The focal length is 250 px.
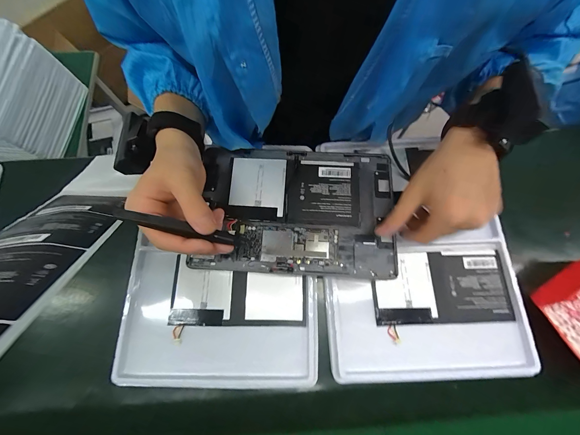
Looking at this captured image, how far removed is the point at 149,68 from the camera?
310mm

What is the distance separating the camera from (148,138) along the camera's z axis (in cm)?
28.4

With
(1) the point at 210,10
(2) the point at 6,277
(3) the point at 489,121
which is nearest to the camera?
(2) the point at 6,277

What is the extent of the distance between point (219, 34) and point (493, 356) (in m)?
0.45

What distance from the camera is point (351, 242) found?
319 mm

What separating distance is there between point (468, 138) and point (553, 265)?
272 mm

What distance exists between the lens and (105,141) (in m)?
0.86

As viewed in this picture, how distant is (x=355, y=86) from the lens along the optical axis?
0.860 ft

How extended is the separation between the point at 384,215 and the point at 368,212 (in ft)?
0.07

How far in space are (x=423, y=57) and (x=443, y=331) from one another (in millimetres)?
308

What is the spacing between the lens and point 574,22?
25.0 centimetres

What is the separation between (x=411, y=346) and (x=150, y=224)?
1.060 ft

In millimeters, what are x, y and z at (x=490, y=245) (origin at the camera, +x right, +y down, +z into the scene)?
(272, 39, 345)

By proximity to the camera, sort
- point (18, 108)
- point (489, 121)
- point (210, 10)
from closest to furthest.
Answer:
point (210, 10), point (489, 121), point (18, 108)

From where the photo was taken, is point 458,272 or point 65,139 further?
point 65,139

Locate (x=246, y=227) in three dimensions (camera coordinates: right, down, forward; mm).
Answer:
(-55, 13, 327)

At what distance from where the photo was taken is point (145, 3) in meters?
0.22

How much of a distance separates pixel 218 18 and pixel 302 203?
207 millimetres

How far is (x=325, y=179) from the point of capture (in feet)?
1.12

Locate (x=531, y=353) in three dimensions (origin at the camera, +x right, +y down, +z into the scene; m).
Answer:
(0.289, 0.163, 0.304)

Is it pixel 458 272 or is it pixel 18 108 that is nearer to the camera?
pixel 458 272

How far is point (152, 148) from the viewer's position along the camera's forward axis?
0.29 metres
